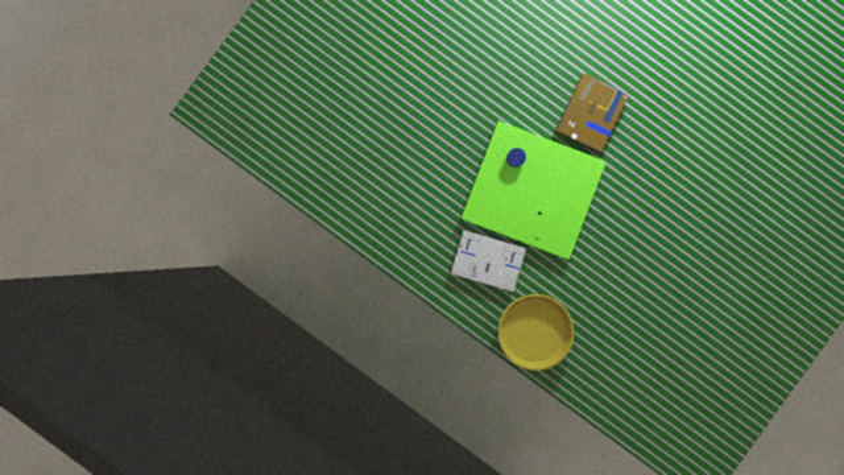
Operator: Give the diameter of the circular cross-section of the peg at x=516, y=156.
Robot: 26 mm
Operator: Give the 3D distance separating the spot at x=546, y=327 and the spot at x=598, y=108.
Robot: 313 mm
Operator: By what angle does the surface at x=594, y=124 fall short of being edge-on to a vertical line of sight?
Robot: 90°
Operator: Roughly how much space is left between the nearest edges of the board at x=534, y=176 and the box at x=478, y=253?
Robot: 7 mm
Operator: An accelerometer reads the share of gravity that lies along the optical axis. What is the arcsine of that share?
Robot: 89°
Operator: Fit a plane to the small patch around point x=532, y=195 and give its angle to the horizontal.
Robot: 0°
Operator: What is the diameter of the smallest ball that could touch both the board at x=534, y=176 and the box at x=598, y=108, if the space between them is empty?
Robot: 9 mm
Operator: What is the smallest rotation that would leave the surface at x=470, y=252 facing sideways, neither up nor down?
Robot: 90°
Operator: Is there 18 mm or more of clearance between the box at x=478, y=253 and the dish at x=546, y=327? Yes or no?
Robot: no
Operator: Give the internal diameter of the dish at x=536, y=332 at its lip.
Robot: 100 mm
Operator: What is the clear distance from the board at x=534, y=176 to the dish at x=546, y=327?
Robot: 58 mm
